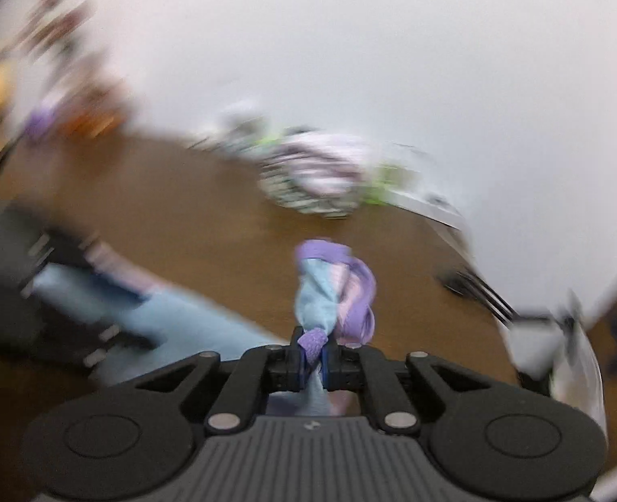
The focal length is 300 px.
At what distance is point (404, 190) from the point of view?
644mm

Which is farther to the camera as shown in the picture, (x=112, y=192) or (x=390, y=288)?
(x=112, y=192)

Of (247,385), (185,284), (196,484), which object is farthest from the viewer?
(185,284)

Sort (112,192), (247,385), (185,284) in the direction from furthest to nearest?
(112,192) → (185,284) → (247,385)

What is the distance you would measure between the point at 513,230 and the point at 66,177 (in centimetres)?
99.2

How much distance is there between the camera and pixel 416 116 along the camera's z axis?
0.593 m

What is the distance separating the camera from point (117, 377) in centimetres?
17.0

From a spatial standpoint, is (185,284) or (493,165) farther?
(493,165)

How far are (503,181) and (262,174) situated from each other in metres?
0.554

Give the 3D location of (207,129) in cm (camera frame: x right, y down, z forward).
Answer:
(-27.1, -32.5, 72.9)

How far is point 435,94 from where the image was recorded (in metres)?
0.558

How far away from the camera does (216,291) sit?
0.924 ft

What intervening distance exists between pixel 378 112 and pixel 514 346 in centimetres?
76.9

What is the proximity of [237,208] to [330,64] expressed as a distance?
41.8 centimetres

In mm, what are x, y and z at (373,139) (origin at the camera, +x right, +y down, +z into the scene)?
(146, -253, 643)

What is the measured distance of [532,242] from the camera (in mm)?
629

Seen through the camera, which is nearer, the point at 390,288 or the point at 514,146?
the point at 390,288

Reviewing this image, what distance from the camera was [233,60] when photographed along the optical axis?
2.068ft

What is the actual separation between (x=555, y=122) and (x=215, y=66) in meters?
0.854

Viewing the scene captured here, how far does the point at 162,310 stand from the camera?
8.88 inches

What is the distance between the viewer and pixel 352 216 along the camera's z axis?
0.519 metres

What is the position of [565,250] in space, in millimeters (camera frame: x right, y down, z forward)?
(706, -10, 604)

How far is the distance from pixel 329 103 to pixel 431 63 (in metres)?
0.255
